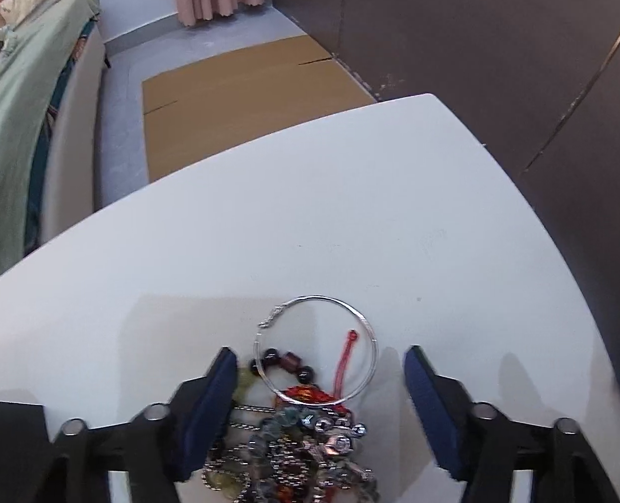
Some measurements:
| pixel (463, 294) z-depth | 0.139 m |
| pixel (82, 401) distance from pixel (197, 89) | 1.025 m |
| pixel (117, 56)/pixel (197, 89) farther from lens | Pixel (117, 56) |
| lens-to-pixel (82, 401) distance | 0.113 m |
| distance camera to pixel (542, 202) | 0.460 m |
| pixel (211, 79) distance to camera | 0.910 m |
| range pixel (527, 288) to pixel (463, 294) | 0.044 m |
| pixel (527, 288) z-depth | 0.139 m |
